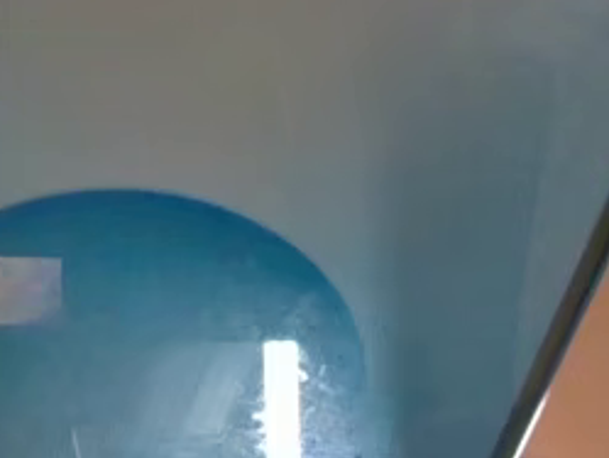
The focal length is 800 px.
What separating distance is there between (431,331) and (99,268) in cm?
2.9

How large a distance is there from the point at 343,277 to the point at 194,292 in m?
0.01

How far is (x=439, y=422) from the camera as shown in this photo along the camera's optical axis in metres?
0.08

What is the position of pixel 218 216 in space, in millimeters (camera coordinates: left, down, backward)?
(7, -1, -63)

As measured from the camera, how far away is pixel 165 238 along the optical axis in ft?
0.21

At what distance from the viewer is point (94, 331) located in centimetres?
6.7

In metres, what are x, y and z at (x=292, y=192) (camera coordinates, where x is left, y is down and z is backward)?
(0.001, -0.003, -0.063)

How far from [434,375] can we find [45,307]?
0.04 m

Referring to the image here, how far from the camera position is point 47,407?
70 mm

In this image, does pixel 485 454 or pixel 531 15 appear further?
pixel 485 454

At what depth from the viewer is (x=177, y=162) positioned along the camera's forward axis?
0.199 feet

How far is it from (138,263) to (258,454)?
0.080ft

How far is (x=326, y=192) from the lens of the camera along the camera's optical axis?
6.4 cm

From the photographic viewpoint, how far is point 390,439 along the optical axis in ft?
0.26

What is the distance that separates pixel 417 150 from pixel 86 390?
1.38 inches

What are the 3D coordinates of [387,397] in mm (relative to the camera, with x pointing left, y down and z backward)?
(-7, 15, -75)

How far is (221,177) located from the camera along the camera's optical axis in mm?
62

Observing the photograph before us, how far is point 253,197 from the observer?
0.06 meters

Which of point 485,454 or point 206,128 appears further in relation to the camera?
point 485,454
